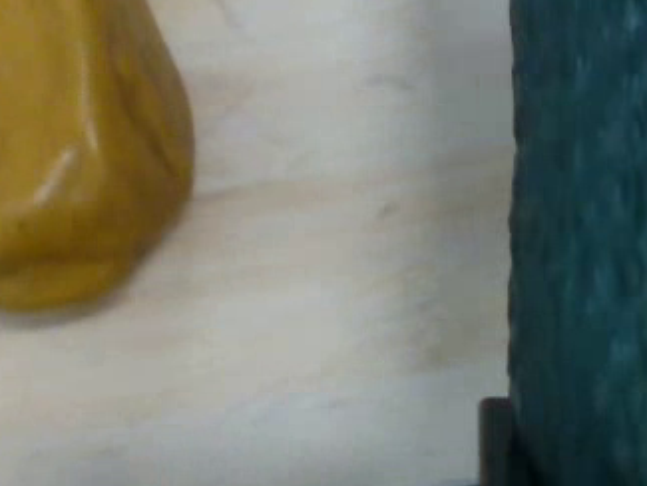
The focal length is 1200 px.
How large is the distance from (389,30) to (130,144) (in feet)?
0.23

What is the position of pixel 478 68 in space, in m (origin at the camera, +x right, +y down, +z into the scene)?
(0.035, -0.040, 0.276)

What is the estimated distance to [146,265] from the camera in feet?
0.91

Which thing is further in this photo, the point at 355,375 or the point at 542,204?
the point at 355,375

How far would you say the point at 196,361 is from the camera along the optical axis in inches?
10.63

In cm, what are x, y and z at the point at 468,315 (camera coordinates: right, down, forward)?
(3.2, 1.6, 26.2)

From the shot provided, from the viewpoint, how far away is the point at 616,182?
15.8cm

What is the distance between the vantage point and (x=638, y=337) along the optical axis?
155mm

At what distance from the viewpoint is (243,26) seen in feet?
0.94

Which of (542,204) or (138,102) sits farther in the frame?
(138,102)

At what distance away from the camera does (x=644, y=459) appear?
0.15 metres

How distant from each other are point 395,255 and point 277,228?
2.8cm

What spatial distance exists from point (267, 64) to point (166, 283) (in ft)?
0.18

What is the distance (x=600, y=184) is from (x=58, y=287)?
13.2 cm

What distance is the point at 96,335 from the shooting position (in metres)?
0.28

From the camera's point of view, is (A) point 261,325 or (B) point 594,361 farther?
(A) point 261,325

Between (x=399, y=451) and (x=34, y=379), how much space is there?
8.4cm

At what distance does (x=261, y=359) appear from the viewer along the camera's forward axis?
0.27 meters

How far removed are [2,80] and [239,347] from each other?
0.243 feet

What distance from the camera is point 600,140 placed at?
15.9 cm

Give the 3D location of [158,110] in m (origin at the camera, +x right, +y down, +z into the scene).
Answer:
(-0.035, -0.028, 0.261)
